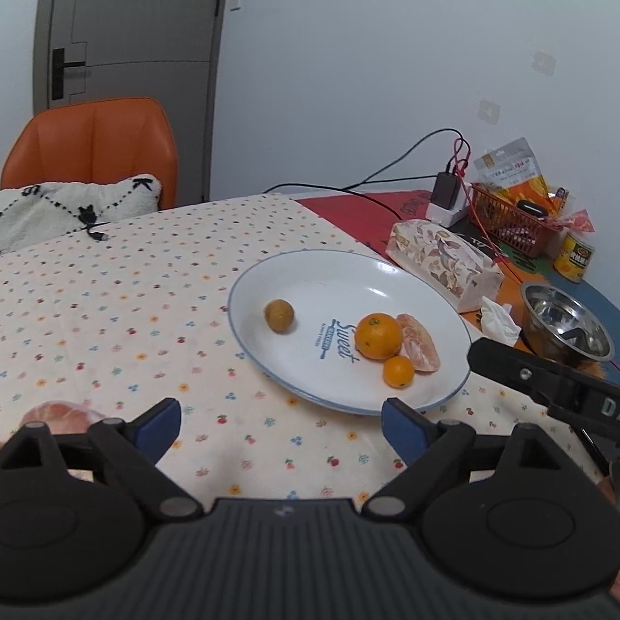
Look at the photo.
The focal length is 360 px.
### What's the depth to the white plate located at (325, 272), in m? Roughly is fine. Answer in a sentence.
The distance between the lens and the white plate located at (325, 272) is 0.36m.

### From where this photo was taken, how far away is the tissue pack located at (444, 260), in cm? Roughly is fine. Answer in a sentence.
The camera sees the tissue pack located at (444, 260) at a depth of 38cm.

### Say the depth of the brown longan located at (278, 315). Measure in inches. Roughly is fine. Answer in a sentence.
The brown longan located at (278, 315) is at a depth of 11in.

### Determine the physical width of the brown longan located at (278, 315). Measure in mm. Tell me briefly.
Measured across, the brown longan located at (278, 315) comes to 25mm.

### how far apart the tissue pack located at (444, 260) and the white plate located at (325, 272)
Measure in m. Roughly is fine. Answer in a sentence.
The segment joining the tissue pack located at (444, 260) and the white plate located at (325, 272) has a length of 0.14m.

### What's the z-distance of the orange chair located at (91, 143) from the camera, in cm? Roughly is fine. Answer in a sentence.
Looking through the camera, the orange chair located at (91, 143) is about 74cm away.

